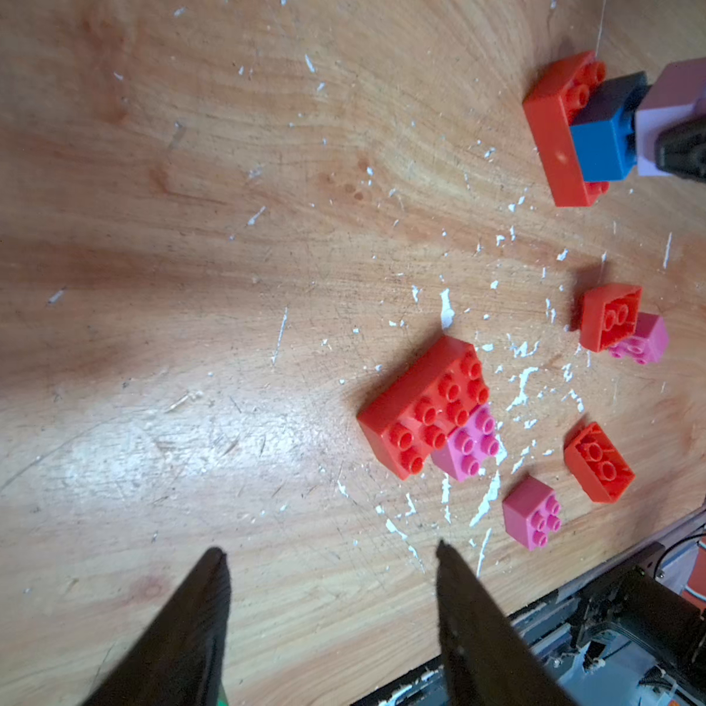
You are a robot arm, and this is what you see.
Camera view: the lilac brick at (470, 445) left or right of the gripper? Right
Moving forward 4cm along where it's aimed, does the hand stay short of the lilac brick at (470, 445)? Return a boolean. True
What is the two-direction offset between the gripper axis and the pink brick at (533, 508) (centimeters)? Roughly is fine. Right 14cm / down 13cm
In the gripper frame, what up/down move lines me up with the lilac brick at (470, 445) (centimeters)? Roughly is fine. Down 5cm
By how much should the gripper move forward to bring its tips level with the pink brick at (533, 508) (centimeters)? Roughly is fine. 13cm
